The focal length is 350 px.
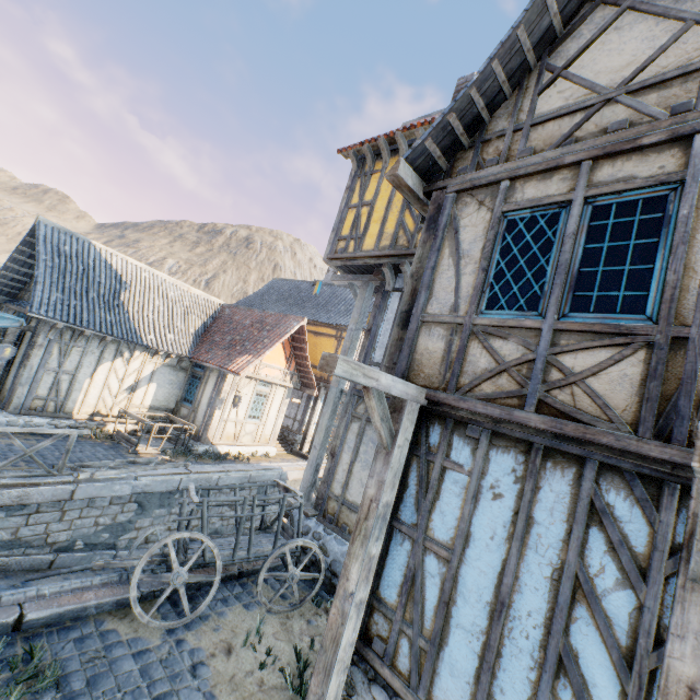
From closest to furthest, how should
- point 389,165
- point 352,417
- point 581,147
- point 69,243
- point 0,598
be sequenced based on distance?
point 581,147, point 0,598, point 352,417, point 389,165, point 69,243

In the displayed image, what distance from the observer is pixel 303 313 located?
19.6 m

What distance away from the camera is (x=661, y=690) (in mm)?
2123

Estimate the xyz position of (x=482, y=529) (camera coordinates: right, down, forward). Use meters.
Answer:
(1.35, 1.83, 3.56)

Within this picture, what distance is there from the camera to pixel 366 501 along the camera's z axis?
157 inches

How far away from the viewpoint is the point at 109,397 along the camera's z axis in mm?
12477

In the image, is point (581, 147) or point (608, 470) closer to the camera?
point (608, 470)

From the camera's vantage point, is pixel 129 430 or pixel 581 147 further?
pixel 129 430

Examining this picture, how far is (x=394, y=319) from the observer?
7859 mm

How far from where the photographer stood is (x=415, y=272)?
4961 millimetres

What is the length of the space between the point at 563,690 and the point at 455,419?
7.70ft

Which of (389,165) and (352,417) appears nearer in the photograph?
(352,417)

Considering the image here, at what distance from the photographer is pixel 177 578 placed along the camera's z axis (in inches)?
196

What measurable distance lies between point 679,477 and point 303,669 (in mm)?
4757

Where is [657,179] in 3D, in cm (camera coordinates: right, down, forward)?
(281, -155, 320)

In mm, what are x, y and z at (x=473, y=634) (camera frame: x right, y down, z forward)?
(1178, 2727, 3350)

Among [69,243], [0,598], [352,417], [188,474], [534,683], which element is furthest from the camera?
[69,243]

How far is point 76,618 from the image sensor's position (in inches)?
180

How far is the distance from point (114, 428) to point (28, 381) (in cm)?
275

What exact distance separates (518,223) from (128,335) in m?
12.7

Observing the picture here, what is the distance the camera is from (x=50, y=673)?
3.63 meters

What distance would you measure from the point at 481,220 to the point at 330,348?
1406 centimetres

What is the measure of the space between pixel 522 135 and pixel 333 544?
7.53 m
